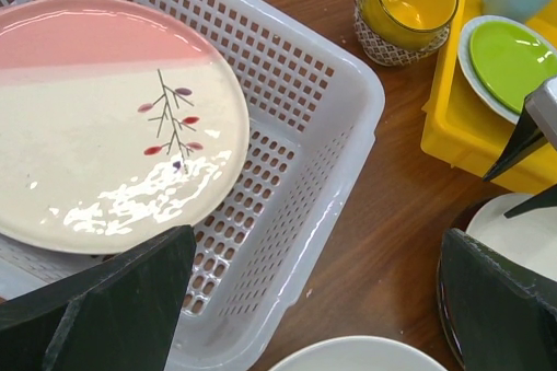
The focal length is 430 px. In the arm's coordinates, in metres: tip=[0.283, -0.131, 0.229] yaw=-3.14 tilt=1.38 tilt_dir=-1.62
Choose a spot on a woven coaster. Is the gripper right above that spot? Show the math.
Woven coaster: at (376, 38)
Where the gripper would land: (267, 307)
Error right in the picture ≈ 0.098 m
Error up in the picture ≈ 0.289 m
Picture right, in the arm's axes = (cos(yaw), sin(yaw)) = (cos(-3.14), sin(-3.14)) = (-1.000, -0.002)
Picture up, in the arm's axes = (-sin(yaw), cos(yaw)) = (0.002, -1.000)
Move = error right · picture right + error up · picture up = 0.098 · (-1.000, -0.002) + 0.289 · (0.002, -1.000) = (-0.097, -0.289) m
Goal = tip + move = (0.283, -0.131) + (-0.097, -0.289) = (0.186, -0.420) m
Length of the move = √((-0.097)² + (-0.289)²) = 0.305 m
Lined up (within 0.02 m)? 0.305 ≥ 0.02, so no
